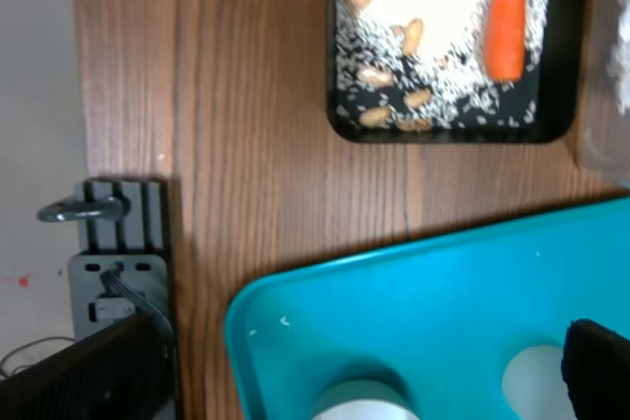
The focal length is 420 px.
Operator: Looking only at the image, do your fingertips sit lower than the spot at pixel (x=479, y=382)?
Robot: No
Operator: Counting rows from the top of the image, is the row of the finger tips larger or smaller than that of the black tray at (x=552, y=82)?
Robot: Larger
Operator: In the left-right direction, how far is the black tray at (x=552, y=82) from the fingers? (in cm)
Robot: 15 cm to the right
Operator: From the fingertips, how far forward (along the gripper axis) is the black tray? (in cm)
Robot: Approximately 27 cm
